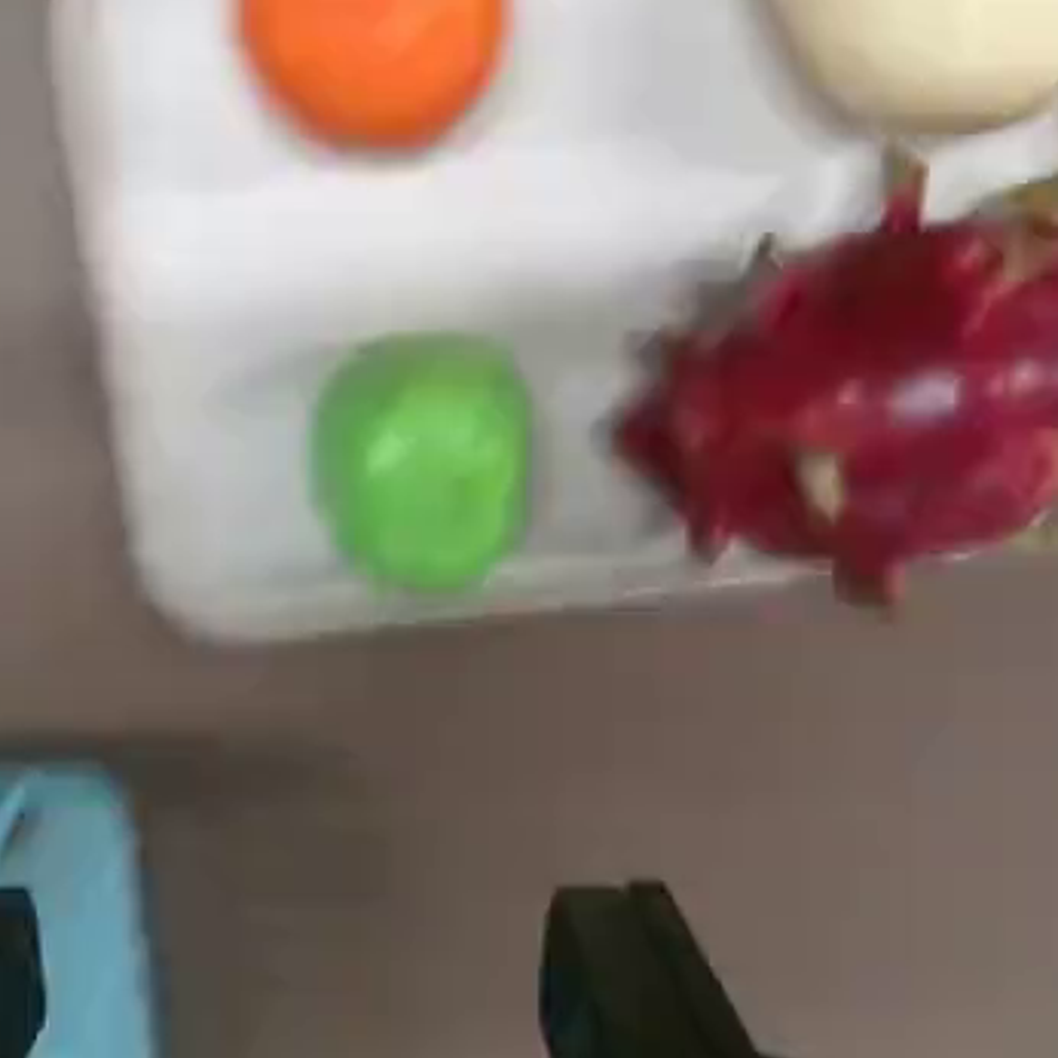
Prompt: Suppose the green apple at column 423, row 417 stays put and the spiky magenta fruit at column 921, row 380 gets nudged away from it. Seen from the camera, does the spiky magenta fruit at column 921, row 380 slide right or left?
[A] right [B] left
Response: [A]

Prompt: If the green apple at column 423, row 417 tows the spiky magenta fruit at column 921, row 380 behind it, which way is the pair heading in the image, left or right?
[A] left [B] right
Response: [A]

